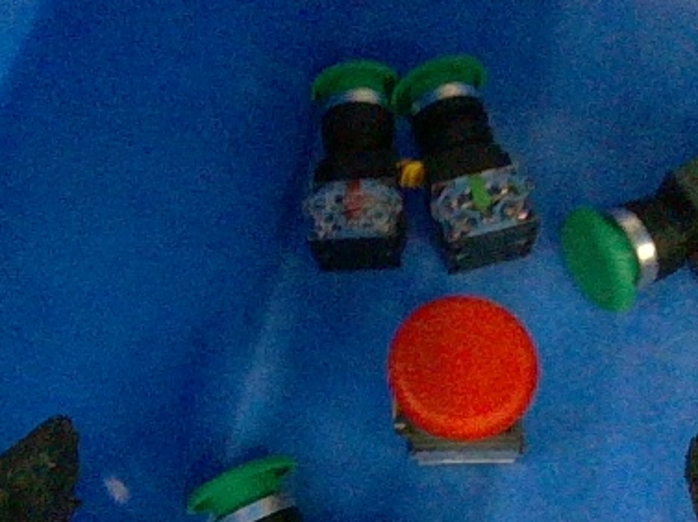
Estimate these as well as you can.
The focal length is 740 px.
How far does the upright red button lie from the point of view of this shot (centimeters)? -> 19.8
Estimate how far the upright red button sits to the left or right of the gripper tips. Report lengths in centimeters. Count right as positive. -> +3.2
